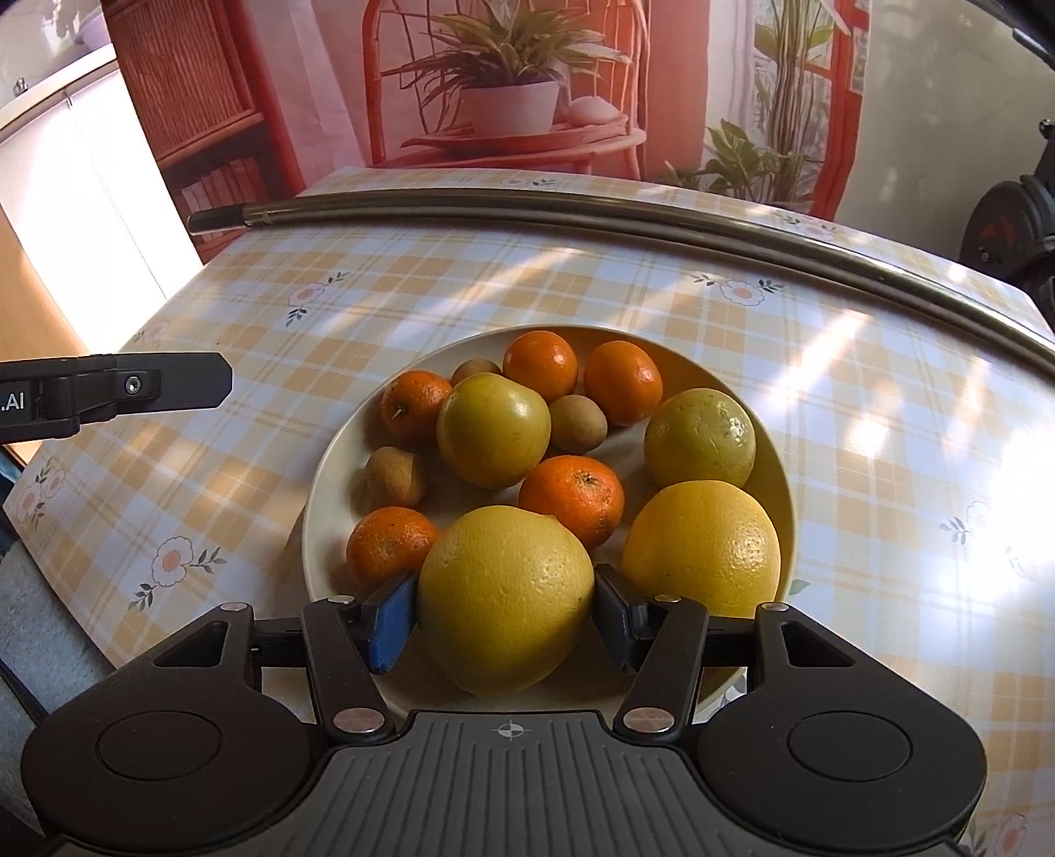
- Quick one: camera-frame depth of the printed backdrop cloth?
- around 0.204 metres
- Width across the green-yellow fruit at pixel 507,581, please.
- around 0.042 metres
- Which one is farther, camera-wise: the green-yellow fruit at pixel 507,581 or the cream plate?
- the cream plate
